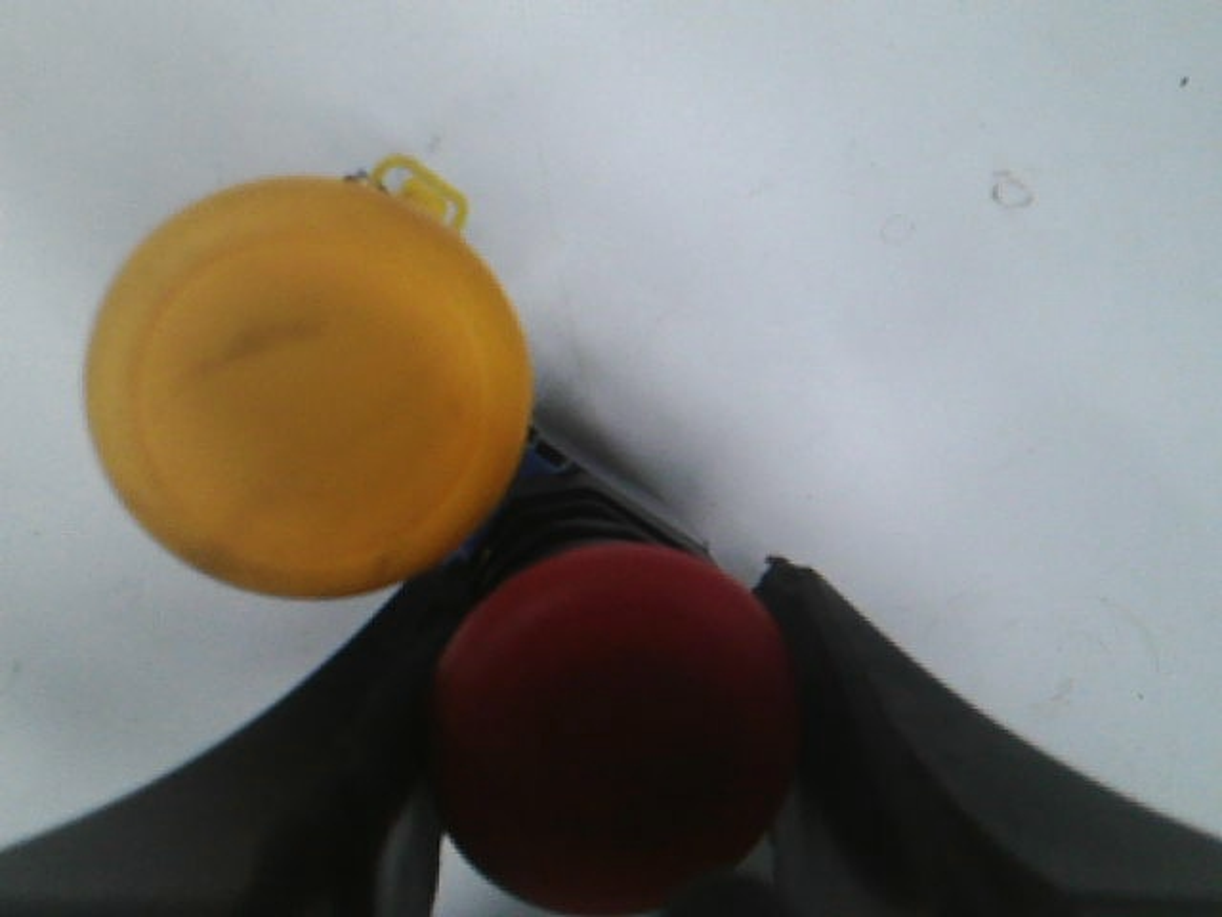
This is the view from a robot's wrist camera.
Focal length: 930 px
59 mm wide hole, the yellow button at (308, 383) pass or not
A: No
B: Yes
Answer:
B
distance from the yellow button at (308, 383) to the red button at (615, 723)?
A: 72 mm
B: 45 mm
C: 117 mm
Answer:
B
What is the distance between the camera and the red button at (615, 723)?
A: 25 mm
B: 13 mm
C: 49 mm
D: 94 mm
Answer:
D
